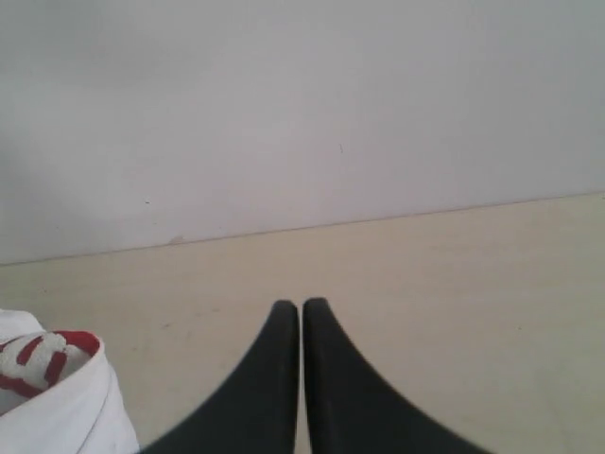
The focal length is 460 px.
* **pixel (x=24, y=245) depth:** 22.1 in.
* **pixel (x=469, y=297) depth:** 17.1 in.
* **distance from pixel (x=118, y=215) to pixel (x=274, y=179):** 7.3 in.
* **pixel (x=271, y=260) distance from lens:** 20.2 in.
